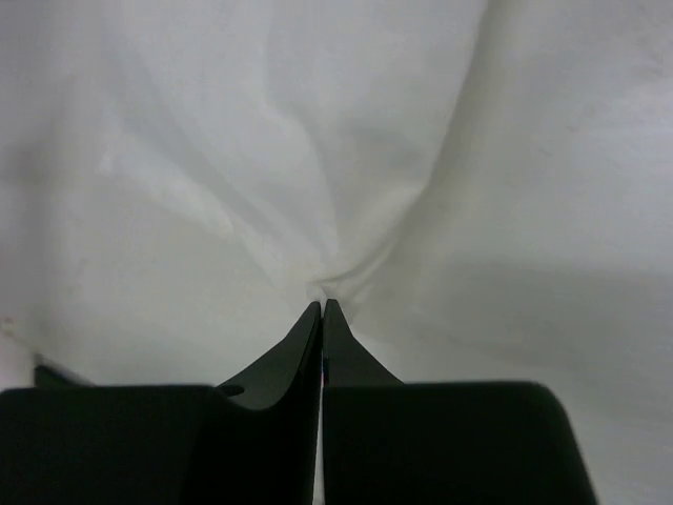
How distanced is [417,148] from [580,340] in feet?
0.34

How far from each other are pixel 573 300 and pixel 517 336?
0.03 meters

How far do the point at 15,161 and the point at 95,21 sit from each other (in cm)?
22.8

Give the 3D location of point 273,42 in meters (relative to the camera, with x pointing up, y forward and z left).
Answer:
(0.119, 0.228, 0.036)

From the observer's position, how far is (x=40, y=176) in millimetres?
428

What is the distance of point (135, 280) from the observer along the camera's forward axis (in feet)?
1.11

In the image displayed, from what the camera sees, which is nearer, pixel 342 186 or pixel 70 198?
pixel 342 186

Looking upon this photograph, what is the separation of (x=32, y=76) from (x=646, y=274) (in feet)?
1.76

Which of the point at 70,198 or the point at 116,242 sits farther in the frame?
the point at 70,198

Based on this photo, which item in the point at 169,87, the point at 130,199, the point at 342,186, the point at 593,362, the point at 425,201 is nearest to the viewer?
the point at 593,362

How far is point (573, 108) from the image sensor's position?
150 mm

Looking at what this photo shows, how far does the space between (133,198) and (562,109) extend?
11.93 inches

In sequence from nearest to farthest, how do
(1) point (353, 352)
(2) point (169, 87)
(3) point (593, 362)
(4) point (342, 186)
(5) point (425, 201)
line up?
(1) point (353, 352), (3) point (593, 362), (5) point (425, 201), (4) point (342, 186), (2) point (169, 87)

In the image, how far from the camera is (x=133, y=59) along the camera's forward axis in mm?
309

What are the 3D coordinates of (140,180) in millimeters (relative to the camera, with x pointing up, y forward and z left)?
(59, 320, 154)

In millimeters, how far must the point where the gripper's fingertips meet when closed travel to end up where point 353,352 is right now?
54

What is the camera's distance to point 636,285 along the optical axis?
144mm

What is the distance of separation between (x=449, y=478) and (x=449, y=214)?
161 mm

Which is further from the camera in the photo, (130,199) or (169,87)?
(130,199)

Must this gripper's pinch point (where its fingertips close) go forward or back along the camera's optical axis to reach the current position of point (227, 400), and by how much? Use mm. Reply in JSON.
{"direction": "back", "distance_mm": 110}

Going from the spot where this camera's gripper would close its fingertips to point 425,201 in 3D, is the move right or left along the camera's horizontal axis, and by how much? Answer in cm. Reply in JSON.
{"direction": "right", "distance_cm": 4.4}

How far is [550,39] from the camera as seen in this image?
152mm

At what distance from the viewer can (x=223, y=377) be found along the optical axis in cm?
28.3

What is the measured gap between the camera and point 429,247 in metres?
0.19

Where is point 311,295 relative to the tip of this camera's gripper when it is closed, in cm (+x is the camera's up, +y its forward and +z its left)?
(-0.2, 8.2, 1.0)

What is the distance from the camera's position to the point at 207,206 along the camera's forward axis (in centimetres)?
27.6

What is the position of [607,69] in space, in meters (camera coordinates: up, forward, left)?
(0.065, 0.143, -0.094)
